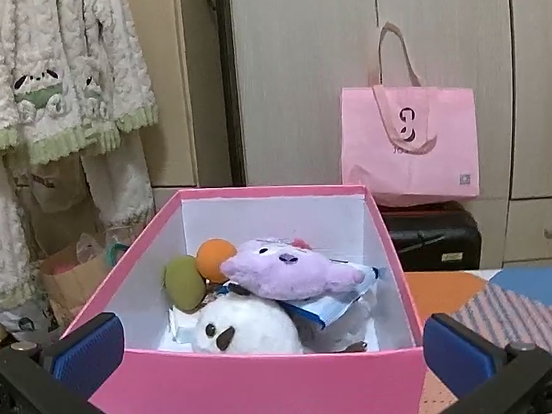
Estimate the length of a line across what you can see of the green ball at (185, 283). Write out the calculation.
Physical size ≈ 3.8 cm
Endpoints: (165, 294), (201, 276)
Size in the image = √((201 - 165)² + (294 - 276)²) = 40 px
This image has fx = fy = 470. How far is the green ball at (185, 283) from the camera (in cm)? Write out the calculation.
Depth = focal length · physical size / size in the image = 470 · 3.8 / 40 = 44.6 cm
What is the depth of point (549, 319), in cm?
39.7
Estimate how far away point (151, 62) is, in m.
1.237
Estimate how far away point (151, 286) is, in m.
0.400
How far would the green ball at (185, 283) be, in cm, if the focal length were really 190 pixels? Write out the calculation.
Depth = focal length · physical size / size in the image = 190 · 3.8 / 40 = 18.1 cm
